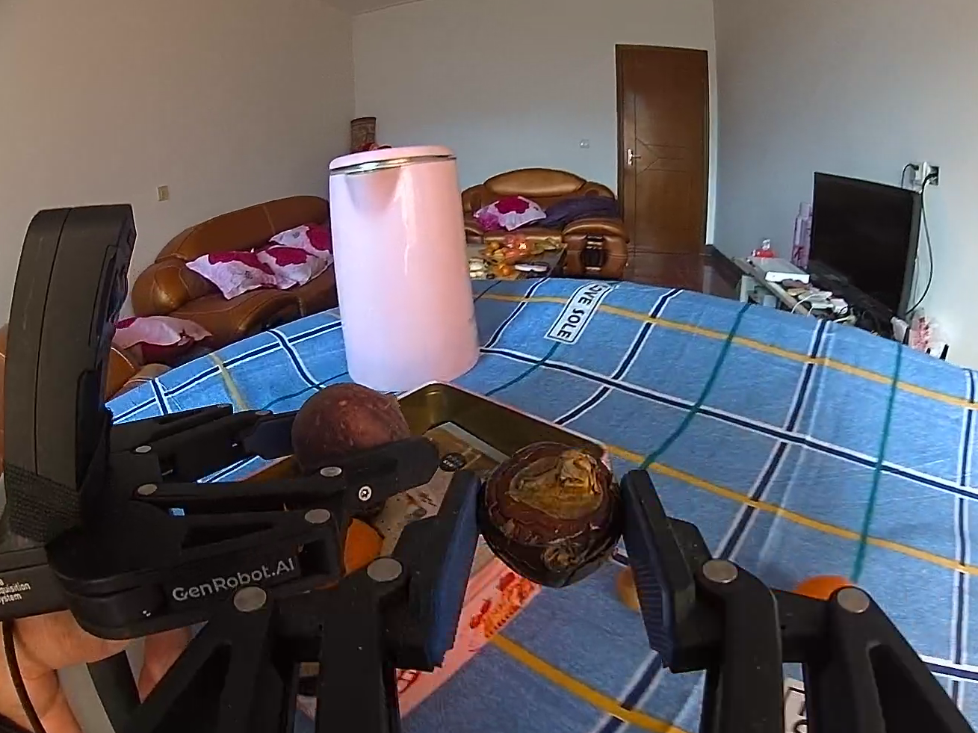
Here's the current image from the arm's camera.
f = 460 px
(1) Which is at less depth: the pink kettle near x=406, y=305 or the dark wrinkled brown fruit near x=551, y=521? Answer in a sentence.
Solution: Weighing the pink kettle near x=406, y=305 against the dark wrinkled brown fruit near x=551, y=521 for camera distance, the nearer is the dark wrinkled brown fruit.
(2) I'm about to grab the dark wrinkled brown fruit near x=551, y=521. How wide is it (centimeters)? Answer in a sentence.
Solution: The true width of the dark wrinkled brown fruit near x=551, y=521 is 3.5 centimeters.
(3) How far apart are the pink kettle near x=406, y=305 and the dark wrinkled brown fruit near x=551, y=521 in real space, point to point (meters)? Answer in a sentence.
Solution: The pink kettle near x=406, y=305 and the dark wrinkled brown fruit near x=551, y=521 are 0.321 meters apart.
